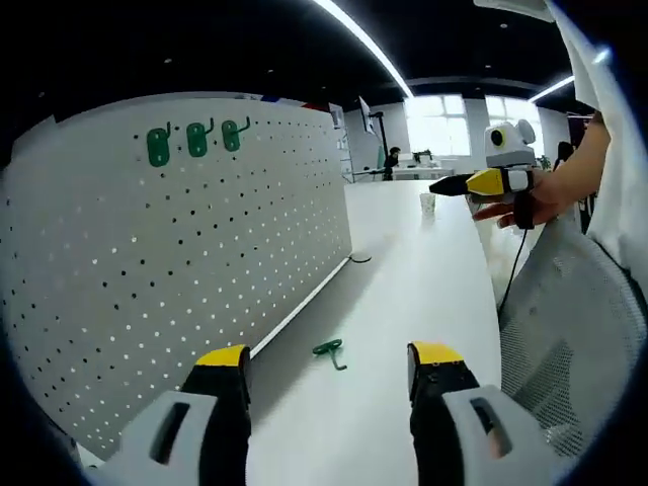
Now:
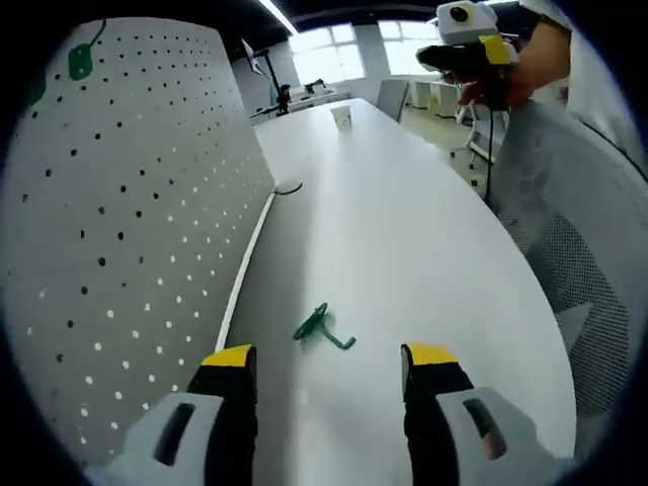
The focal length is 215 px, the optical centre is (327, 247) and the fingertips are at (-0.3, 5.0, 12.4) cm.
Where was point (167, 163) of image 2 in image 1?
[264, 210]
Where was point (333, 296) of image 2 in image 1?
[350, 339]
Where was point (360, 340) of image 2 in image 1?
[353, 369]
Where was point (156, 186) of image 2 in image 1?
[248, 225]
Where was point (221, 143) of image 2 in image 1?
[314, 202]
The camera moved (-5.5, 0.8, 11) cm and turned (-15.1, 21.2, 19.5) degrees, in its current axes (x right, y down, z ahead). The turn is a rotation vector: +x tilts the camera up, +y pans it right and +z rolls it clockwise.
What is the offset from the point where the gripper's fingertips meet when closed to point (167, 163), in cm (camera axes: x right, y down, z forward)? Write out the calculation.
Same point in image 1: (264, 210)
Lens distortion: too large to triangulate
Depth by eye ≈ 14.9 cm
Right of the camera ≈ -15.0 cm
Down from the camera ≈ -7.9 cm
From the fingertips = (right, down, depth) - fingertips = (-15.0, -7.9, 14.9) - (-0.3, 5.0, 12.4) = (-14.7, -12.9, 2.5) cm
Between the fingers? no
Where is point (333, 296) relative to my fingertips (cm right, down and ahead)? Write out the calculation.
Same point in image 1: (350, 339)
Lens distortion: too large to triangulate
Depth by eye ≈ 21.3 cm
Right of the camera ≈ 0.7 cm
Down from the camera ≈ 5.0 cm
From the fingertips = (right, down, depth) - fingertips = (0.7, 5.0, 21.3) - (-0.3, 5.0, 12.4) = (1.0, 0.0, 8.9) cm
Between the fingers? no
